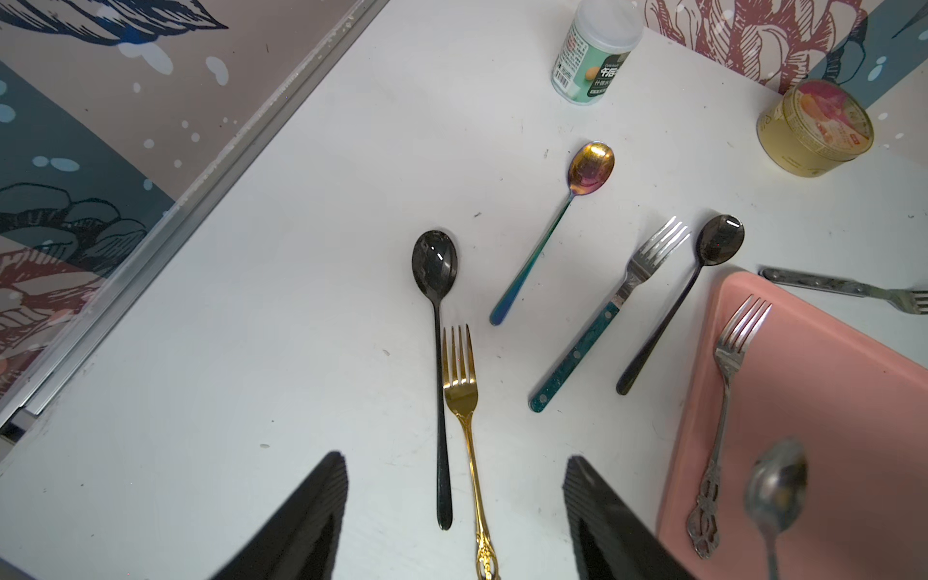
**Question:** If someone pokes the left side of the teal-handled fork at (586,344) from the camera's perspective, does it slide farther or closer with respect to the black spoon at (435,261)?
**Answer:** Farther.

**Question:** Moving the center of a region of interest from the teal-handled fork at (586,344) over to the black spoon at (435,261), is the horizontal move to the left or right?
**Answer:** Left.

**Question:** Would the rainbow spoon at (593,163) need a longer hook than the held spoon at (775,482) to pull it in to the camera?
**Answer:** Yes.

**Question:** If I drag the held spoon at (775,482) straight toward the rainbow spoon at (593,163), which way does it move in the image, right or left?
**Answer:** Left.

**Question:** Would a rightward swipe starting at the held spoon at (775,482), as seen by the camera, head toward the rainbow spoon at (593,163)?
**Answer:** No.

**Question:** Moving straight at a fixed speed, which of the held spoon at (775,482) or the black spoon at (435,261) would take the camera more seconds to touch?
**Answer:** The black spoon.

